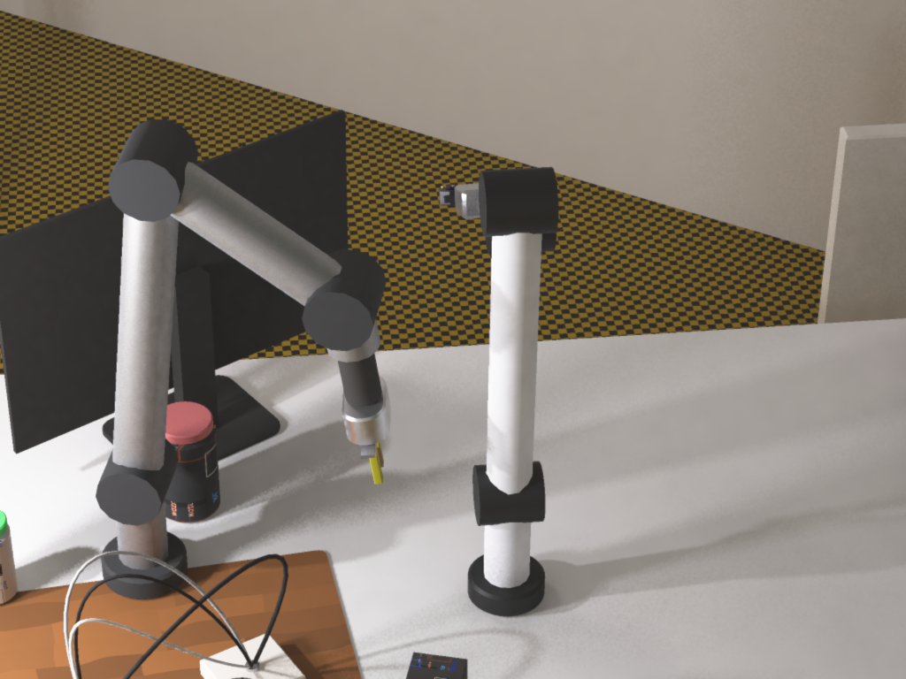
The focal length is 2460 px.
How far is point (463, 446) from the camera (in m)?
3.548
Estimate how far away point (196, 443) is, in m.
3.328
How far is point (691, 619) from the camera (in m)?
3.253
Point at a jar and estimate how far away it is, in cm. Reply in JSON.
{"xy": [193, 463], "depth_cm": 333.9}
